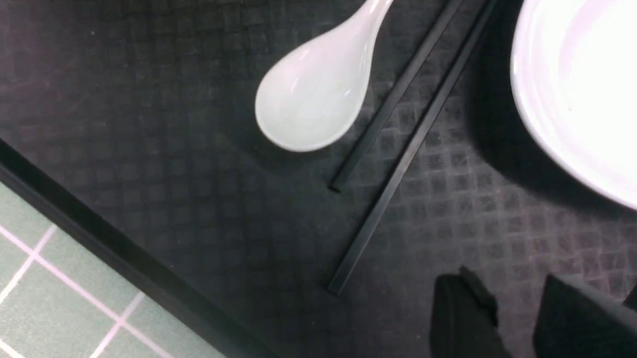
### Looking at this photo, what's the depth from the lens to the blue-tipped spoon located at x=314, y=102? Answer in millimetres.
222 mm.

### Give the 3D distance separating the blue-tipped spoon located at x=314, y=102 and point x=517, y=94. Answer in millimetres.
85 mm.

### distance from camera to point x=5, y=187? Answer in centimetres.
22.4 cm.

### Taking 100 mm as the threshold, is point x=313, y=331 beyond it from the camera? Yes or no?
Yes.

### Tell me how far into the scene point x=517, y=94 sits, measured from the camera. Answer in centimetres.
20.2 cm.

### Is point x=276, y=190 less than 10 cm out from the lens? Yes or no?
No.

